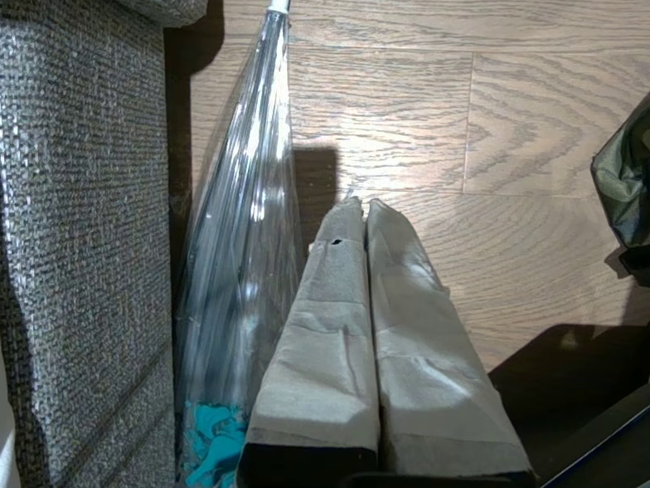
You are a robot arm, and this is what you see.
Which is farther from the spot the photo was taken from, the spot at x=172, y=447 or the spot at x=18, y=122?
the spot at x=172, y=447
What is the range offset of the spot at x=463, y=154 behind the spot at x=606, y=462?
approx. 6.9 in
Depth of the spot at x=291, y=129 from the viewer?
approx. 20.4 in
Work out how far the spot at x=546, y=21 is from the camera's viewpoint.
approx. 19.8 in
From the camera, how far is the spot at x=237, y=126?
approx. 19.4 in
